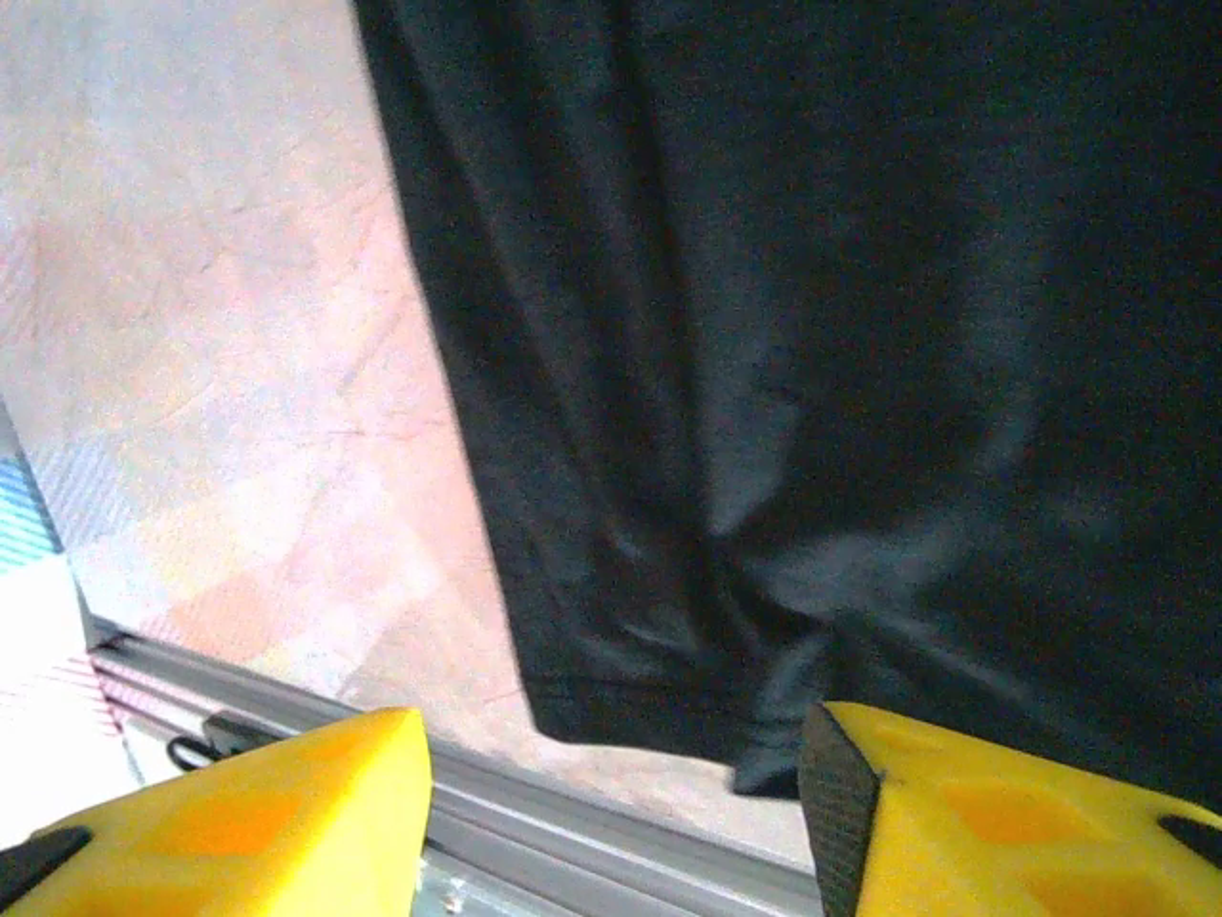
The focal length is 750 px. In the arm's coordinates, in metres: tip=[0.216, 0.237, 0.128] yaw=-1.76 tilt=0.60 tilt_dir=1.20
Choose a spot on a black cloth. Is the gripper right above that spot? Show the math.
Black cloth: at (825, 297)
Where the gripper would land: (876, 466)
Offset right in the picture ≈ -0.016 m
Offset up in the picture ≈ 0.040 m
Picture right, in the arm's axes = (cos(yaw), sin(yaw)) = (cos(-1.76), sin(-1.76)) = (-0.188, -0.982)
Picture up, in the arm's axes = (-sin(yaw), cos(yaw)) = (0.982, -0.188)
Move = offset right × picture right + offset up × picture up = -0.016 × (-0.188, -0.982) + 0.040 × (0.982, -0.188) = (0.042, 0.008) m
New position = tip + move = (0.216, 0.237) + (0.042, 0.008) = (0.258, 0.245) m
Distance to move = √(0.042² + 0.008²) = 0.043 m
Lined up (within 0.02 m)? 0.043 ≥ 0.02, so no
